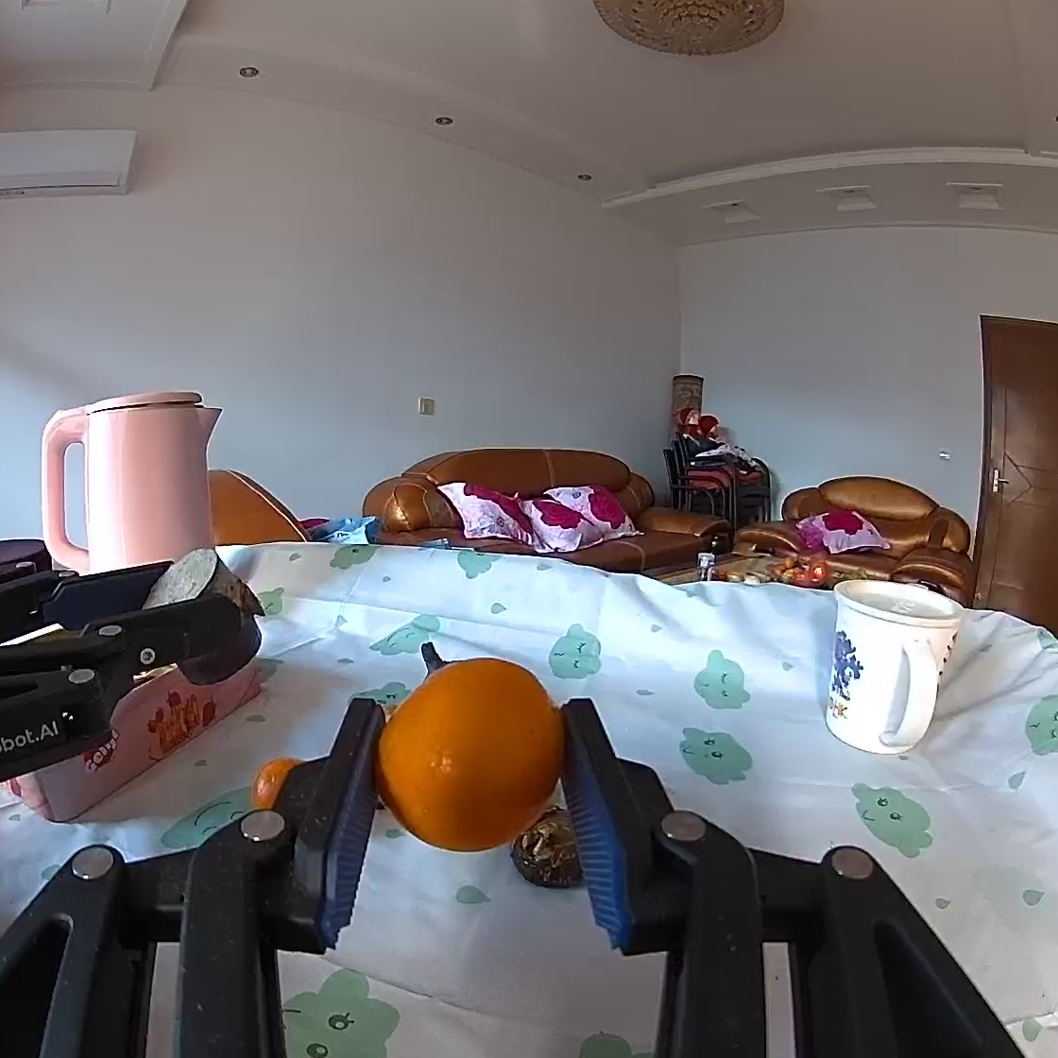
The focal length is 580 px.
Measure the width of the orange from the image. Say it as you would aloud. three centimetres
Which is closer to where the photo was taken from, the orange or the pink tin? the orange
